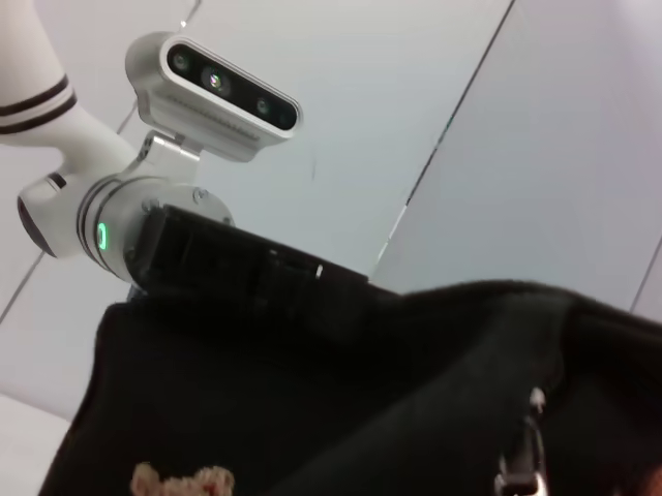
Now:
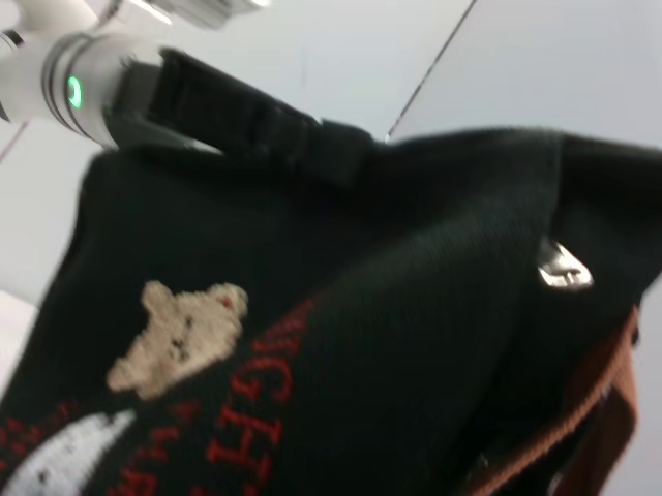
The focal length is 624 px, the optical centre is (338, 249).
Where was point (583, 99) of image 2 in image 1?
[591, 169]
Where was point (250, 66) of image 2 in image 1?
[264, 167]
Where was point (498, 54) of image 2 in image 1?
[501, 132]
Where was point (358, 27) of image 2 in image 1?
[364, 119]
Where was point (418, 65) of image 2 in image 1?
[425, 148]
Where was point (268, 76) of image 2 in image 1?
[282, 174]
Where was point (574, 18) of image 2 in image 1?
[572, 92]
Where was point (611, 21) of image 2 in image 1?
[609, 92]
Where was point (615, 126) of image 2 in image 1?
[627, 194]
